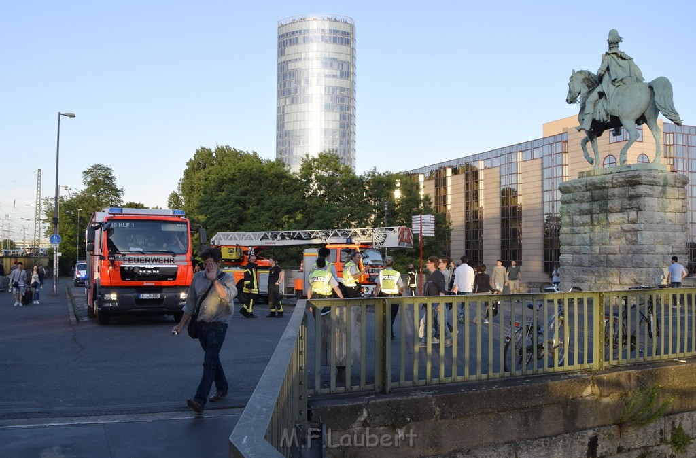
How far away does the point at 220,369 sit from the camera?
7672mm

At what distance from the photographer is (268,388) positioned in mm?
3139

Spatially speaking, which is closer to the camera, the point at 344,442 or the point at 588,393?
the point at 344,442

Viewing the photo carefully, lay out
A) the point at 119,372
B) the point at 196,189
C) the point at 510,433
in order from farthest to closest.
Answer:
1. the point at 196,189
2. the point at 119,372
3. the point at 510,433

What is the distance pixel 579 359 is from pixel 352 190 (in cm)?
4151

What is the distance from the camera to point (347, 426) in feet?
18.7

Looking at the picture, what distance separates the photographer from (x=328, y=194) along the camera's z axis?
161ft

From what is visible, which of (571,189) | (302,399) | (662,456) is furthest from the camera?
(571,189)

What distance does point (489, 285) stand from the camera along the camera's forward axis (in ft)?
57.1

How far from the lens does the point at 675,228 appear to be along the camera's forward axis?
54.3 feet

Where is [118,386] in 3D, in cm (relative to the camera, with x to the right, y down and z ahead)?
(-286, 197, 858)

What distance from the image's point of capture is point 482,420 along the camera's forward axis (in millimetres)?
6426

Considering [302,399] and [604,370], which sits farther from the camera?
[604,370]

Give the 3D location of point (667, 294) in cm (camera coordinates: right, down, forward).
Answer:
(381, 78, 820)

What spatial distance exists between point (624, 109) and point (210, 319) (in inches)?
539

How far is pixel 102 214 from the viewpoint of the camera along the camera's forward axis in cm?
1852

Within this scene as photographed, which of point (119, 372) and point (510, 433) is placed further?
point (119, 372)

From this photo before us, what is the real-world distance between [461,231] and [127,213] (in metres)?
58.6

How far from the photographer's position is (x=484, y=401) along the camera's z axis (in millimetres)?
6398

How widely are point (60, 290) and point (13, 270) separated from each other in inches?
627

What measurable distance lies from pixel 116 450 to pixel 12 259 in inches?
2103

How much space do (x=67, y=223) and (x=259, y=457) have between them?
271 feet

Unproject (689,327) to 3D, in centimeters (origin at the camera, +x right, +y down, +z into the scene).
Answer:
(426, 123, 859)
